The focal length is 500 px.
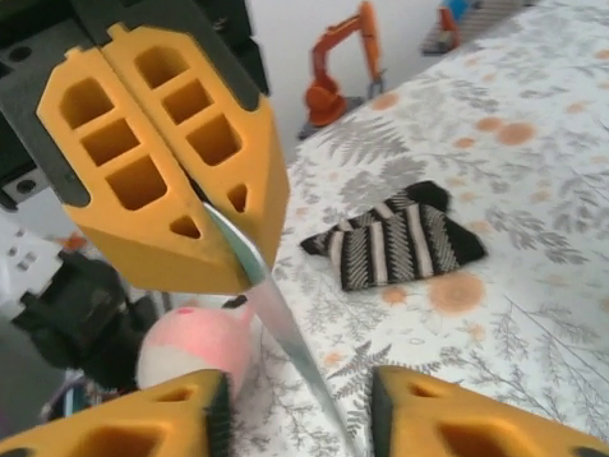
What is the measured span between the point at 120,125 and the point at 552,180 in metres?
0.47

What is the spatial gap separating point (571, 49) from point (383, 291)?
417 mm

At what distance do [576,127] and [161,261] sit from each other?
1.745ft

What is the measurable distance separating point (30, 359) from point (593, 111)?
710 millimetres

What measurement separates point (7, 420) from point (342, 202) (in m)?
0.45

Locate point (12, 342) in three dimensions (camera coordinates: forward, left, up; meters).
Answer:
(0.661, 0.387, -0.151)

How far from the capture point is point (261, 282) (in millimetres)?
111

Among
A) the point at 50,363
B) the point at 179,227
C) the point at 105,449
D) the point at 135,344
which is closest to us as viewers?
the point at 105,449

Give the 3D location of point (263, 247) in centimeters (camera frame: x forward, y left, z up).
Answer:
(11.4, 0.9, -0.4)

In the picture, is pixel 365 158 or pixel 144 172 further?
pixel 365 158

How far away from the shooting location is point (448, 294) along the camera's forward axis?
0.44m

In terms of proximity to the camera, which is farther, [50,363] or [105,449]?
[50,363]

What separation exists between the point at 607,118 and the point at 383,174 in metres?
0.24

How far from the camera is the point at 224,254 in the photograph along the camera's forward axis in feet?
0.35

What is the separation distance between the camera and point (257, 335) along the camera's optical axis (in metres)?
0.50

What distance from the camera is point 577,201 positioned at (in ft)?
1.49

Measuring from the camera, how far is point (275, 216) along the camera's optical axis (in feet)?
0.39

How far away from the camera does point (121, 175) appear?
0.360 feet

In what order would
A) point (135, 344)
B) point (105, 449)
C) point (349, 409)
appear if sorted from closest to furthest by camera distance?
point (105, 449) → point (349, 409) → point (135, 344)

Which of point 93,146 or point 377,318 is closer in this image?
point 93,146

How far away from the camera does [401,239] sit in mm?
493

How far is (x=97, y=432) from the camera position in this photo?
0.07 m

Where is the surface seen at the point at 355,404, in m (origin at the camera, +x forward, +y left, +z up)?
(0.403, -0.040, -0.139)
